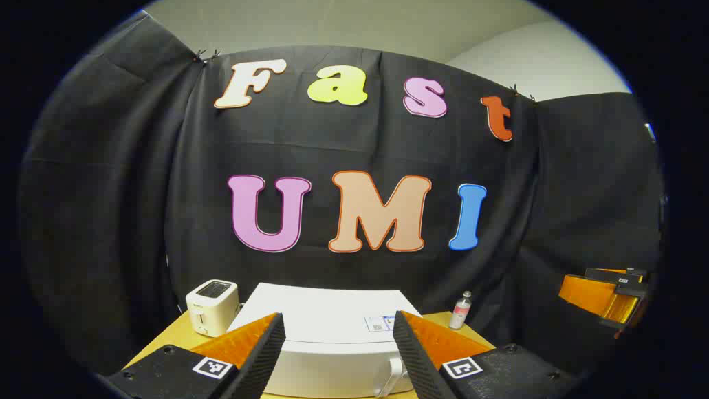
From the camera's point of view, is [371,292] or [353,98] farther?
[353,98]

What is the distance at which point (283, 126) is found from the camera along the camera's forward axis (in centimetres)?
72.5

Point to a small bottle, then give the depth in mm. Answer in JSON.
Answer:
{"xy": [461, 311], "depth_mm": 593}

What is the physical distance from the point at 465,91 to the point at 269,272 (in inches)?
46.67

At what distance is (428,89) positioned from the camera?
0.794 m

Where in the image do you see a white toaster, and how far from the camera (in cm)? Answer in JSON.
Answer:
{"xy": [212, 307], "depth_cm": 45.0}

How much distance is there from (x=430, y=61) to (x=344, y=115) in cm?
58.0

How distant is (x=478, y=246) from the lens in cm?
73.8

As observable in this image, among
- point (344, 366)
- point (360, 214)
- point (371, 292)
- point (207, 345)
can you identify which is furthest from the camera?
point (360, 214)

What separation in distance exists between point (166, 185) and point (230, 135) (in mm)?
353

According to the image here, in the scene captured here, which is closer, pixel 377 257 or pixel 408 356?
pixel 408 356

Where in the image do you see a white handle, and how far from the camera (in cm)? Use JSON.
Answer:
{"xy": [392, 376], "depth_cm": 24.8}

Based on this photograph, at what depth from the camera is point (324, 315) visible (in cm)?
37.3

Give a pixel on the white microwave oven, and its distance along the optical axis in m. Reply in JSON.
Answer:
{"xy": [326, 340], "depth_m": 0.287}

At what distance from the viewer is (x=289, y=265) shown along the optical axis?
2.274 feet

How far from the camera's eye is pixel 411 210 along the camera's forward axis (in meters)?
0.721

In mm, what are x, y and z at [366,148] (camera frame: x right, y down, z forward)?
(41, -199, 731)

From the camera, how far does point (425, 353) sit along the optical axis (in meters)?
0.075

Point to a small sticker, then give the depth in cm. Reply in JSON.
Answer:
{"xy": [379, 322], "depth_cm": 35.9}

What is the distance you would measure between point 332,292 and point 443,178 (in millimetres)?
574

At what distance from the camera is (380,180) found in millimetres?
726

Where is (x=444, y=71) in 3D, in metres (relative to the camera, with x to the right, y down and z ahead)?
(0.434, -0.697, 0.810)
